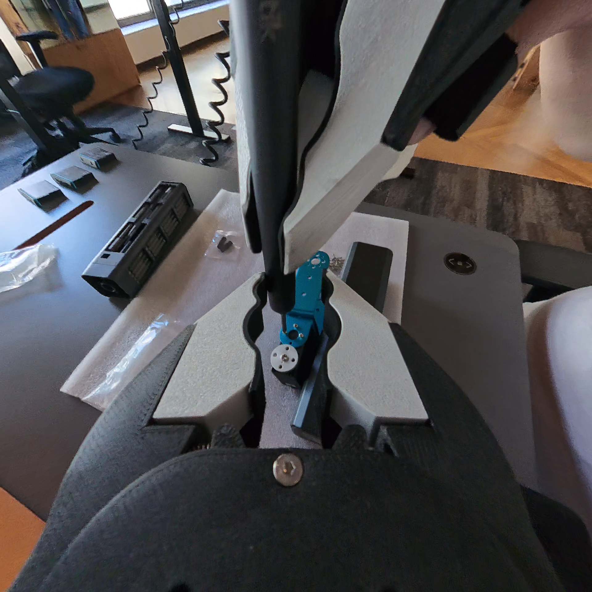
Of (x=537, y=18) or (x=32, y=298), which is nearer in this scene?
(x=537, y=18)

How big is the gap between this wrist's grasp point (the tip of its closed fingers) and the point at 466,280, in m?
0.230

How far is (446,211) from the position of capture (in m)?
1.442

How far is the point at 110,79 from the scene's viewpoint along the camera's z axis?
7.995ft

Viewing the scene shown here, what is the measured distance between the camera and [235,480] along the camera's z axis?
0.049 m

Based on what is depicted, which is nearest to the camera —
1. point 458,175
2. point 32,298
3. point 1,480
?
point 1,480

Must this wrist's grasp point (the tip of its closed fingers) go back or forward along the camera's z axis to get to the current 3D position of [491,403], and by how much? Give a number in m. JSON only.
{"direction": "forward", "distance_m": 0.053}

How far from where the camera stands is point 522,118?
2.109 meters

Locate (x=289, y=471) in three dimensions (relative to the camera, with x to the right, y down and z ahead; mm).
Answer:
(-1, 37, 53)

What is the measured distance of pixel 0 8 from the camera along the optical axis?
6.145 feet

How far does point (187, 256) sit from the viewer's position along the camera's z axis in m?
0.306

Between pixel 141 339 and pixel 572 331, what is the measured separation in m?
0.409

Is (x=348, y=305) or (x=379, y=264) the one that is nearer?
(x=348, y=305)

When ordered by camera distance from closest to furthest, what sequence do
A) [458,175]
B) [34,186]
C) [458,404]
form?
[458,404]
[34,186]
[458,175]

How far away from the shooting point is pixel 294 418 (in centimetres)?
16.4

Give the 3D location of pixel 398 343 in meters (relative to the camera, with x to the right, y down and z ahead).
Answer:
(0.035, 0.016, 0.085)

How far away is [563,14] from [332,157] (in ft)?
0.236

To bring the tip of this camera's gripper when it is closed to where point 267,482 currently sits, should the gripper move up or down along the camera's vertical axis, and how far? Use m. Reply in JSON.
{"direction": "down", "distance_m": 0.051}

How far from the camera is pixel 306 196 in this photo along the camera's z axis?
86 millimetres

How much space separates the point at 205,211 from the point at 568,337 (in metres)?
0.433

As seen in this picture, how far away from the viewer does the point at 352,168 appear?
2.94 inches

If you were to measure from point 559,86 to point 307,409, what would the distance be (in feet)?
0.803

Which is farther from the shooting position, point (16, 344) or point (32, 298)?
point (32, 298)

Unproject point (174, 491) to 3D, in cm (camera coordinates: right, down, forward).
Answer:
(-2.3, 3.7, 4.7)

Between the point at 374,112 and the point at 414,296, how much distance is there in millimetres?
233

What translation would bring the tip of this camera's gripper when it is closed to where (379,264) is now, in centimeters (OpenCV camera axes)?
(8.0, -1.6, 8.3)

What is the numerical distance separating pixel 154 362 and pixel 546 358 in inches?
12.93
